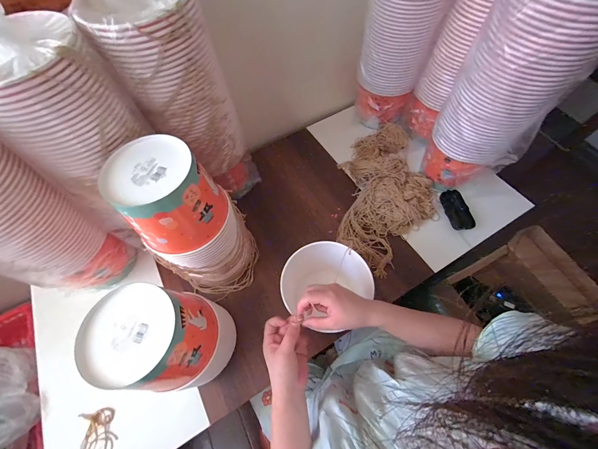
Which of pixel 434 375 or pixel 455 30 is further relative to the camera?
pixel 455 30

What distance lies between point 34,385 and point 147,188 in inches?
20.81

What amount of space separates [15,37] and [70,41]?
0.185 feet

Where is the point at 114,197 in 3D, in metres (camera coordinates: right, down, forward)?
(-0.251, -0.037, 0.350)

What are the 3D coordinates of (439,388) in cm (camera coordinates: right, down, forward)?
(15.3, 17.9, 28.0)

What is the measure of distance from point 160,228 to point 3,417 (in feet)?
1.647

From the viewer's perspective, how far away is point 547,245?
0.749 m

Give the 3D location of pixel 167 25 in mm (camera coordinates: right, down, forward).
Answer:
(-172, -261, 337)

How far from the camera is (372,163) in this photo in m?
0.675

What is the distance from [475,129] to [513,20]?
0.615ft

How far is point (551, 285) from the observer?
657 millimetres

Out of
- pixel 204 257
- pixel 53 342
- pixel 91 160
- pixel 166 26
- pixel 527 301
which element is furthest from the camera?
pixel 527 301

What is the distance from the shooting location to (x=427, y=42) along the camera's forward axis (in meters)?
0.558

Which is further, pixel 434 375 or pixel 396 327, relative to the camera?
pixel 396 327

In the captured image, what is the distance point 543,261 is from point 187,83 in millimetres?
961

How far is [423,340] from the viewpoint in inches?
15.36

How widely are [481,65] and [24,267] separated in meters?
0.851

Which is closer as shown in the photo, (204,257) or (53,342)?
(204,257)

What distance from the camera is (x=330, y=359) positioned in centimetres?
68.2

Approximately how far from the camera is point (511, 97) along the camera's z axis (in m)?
0.443

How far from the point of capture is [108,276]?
580mm

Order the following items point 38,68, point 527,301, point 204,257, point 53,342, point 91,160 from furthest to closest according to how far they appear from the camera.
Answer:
point 527,301 → point 53,342 → point 204,257 → point 91,160 → point 38,68

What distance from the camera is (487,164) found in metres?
0.572
